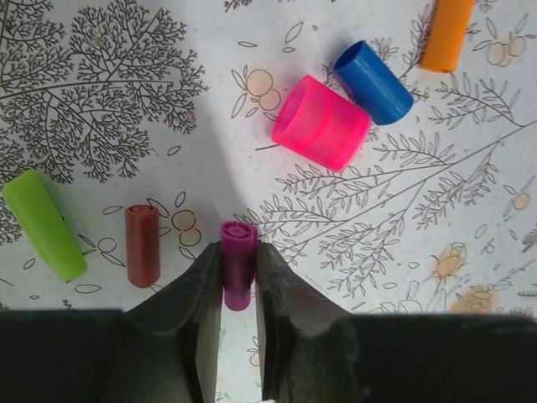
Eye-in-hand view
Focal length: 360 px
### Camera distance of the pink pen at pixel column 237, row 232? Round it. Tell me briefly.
It's 13 centimetres away.

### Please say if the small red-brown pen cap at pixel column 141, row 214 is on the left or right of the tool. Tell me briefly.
It's left for the small red-brown pen cap.

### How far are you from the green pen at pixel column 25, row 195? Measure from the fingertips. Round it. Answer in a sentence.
The fingertips are 8 centimetres from the green pen at pixel column 25, row 195.

